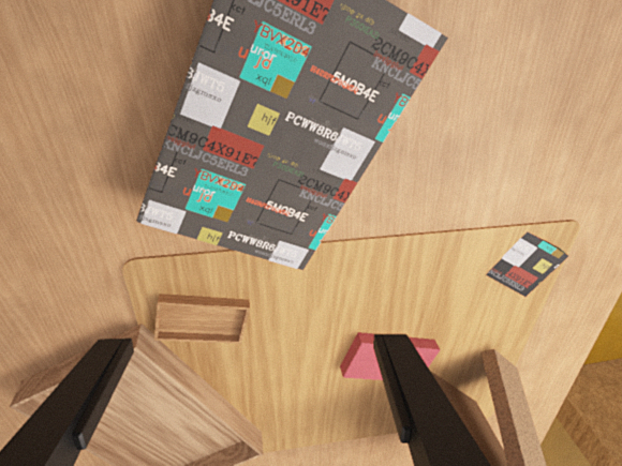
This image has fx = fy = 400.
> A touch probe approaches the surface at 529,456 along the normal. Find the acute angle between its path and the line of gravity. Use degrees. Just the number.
70
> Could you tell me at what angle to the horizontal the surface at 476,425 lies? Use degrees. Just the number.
90
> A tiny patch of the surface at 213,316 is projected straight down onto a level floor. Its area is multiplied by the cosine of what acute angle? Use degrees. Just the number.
0
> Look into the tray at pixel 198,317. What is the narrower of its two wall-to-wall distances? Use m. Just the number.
0.04
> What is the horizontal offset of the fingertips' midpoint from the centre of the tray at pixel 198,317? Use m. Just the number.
0.20
